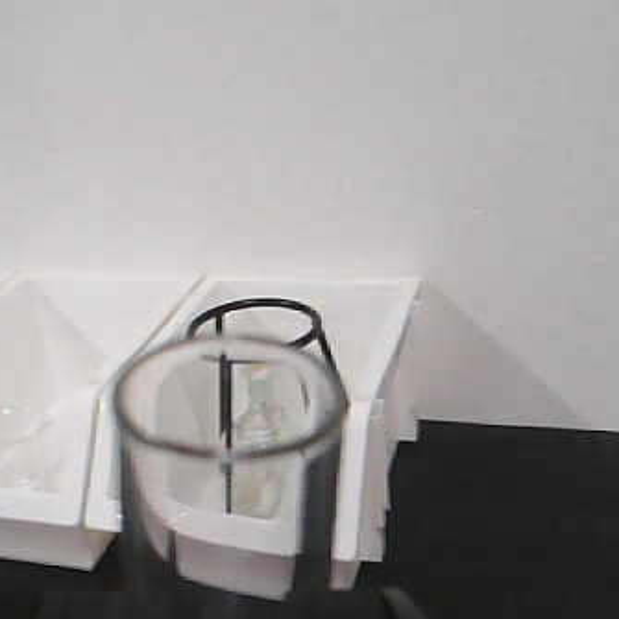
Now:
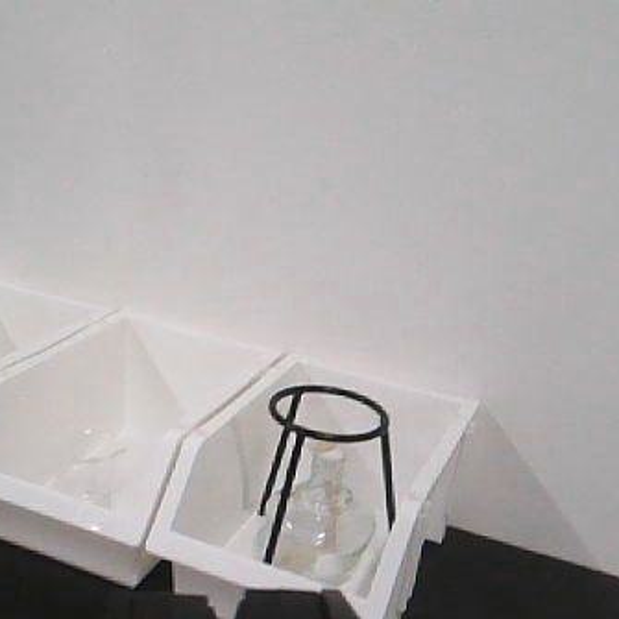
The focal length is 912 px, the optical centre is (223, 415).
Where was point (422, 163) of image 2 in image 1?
[295, 27]
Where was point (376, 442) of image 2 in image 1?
[313, 347]
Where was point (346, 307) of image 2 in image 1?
[255, 210]
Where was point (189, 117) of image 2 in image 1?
[32, 38]
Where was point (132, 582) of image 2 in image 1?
[87, 564]
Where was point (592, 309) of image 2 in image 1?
[517, 146]
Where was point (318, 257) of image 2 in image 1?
[211, 162]
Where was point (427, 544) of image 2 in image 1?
[402, 445]
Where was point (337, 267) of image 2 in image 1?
[233, 167]
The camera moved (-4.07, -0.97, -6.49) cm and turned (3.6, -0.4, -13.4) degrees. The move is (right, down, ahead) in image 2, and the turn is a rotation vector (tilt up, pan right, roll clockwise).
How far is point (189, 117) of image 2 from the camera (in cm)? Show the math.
In image 1: (32, 38)
Lens distortion: small
Without the rotation = (32, 38) rotated by (-3.6, 0.4, 13.4) degrees = (127, 71)
Parallax in x = 127 - 189 = -62 px
Pixels from centre = 127 - 223 = -96 px
Depth = (focal length * move right - pixels from centre * move ahead) / parallax = (912 * (-4.07) - (-96) * (-6.49)) / (-62) = (-3711.84 - 623.04) / (-62) = -4334.88 / (-62) = 69.9 cm
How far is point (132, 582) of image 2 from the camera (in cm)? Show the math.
In image 1: (87, 564)
Lens distortion: small
Without the rotation = (87, 564) rotated by (-3.6, 0.4, 13.4) degrees = (54, 587)
Parallax in x = 54 - 132 = -78 px
Pixels from centre = 54 - 223 = -169 px
Depth = (focal length * move right - pixels from centre * move ahead) / parallax = (912 * (-4.07) - (-169) * (-6.49)) / (-78) = (-3711.84 - 1096.81) / (-78) = -4808.65 / (-78) = 61.6 cm
